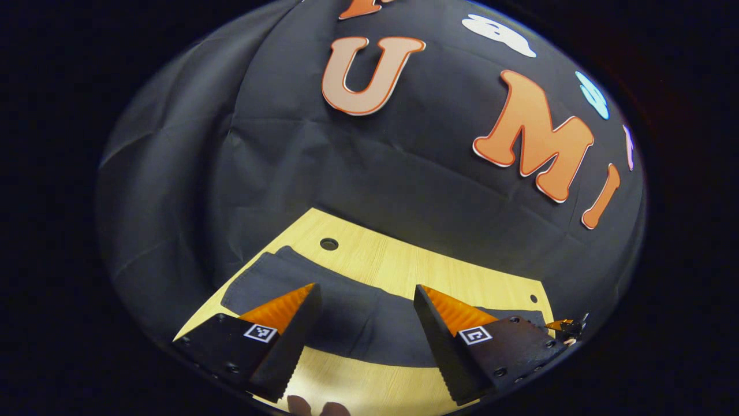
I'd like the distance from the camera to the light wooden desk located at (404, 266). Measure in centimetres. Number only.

51.1

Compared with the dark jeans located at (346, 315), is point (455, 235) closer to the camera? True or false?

False

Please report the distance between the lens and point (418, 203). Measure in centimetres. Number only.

52.0

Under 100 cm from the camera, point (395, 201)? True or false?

True

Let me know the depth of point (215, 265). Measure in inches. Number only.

26.6

